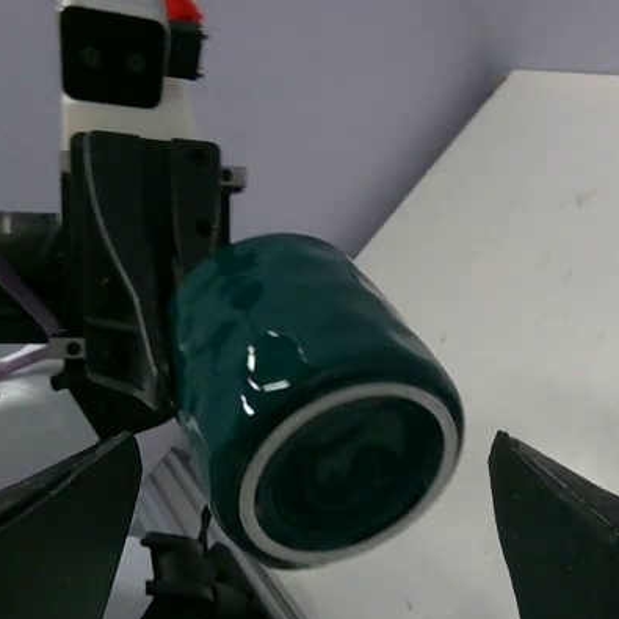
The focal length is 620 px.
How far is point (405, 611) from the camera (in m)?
0.545
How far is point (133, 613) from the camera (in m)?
0.512
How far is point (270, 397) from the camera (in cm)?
16.2
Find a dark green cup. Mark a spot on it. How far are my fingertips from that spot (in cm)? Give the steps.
Where the fingertips would meet: at (311, 449), depth ≈ 14.9 cm
Dark green cup: at (323, 416), depth ≈ 16.9 cm
Forward = object depth − fingertip depth = 16.9 − 14.9 = 2.0 cm
Right of the fingertips ≈ 0.2 cm
Down from the fingertips ≈ -0.7 cm
Distance = √(forward² + right² + down²) = √(2.0² + 0.2² + (-0.7)²) = 2.1 cm
